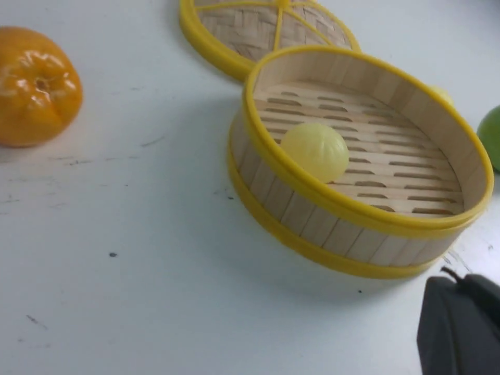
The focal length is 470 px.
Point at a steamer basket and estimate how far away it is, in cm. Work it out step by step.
Pixel: (375, 223)
Opposite edges: (241, 107), (471, 222)
Span in the image = √((471 − 241)² + (222 − 107)²) = 257 px
Actual span ≈ 19.5 cm
Distance from the camera = focal length × actual span / span in the image = 470 × 19.5 / 257 = 35.7 cm
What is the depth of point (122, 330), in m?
0.277
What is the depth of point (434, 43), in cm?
79.7
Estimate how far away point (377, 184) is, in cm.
40.7
